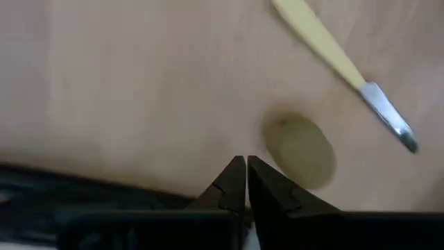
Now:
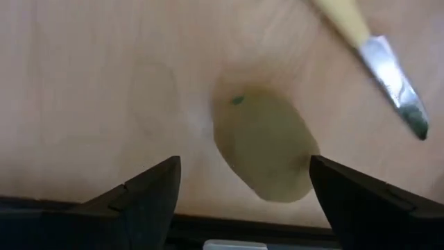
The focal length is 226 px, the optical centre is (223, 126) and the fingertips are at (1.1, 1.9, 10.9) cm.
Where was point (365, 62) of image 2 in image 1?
[367, 101]
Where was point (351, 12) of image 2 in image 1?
[349, 67]
